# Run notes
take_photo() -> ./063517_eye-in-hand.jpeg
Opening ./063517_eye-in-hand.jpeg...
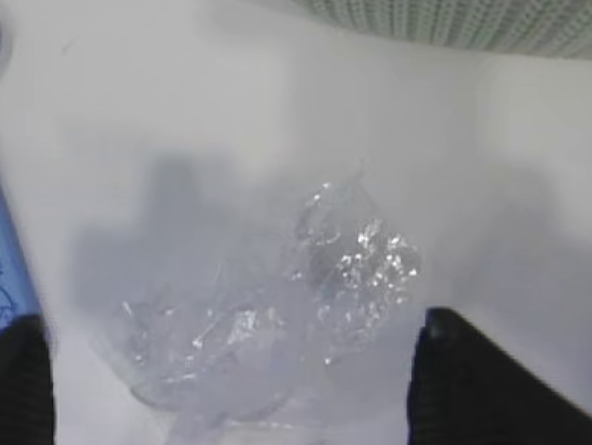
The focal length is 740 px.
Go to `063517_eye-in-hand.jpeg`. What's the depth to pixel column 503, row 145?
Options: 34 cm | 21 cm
21 cm
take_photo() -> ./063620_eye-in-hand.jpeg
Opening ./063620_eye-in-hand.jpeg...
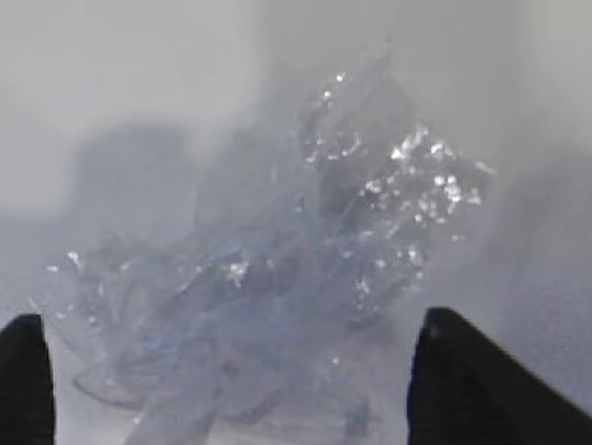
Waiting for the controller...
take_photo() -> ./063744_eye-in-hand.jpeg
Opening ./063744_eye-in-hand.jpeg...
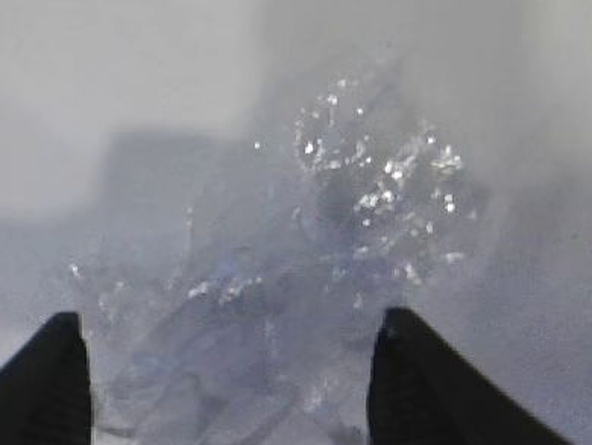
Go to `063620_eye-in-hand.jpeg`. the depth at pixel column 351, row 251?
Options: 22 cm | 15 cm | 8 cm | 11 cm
15 cm
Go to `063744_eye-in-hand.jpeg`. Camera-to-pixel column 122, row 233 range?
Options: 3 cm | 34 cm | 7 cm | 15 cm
15 cm
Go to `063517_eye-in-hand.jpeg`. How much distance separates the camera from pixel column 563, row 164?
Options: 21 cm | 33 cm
21 cm
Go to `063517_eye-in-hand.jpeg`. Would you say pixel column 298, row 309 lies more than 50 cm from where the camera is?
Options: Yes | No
No
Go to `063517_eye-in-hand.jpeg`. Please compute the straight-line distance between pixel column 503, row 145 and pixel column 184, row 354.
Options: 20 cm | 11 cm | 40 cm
11 cm
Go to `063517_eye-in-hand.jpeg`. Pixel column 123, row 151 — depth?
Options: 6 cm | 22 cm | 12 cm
22 cm
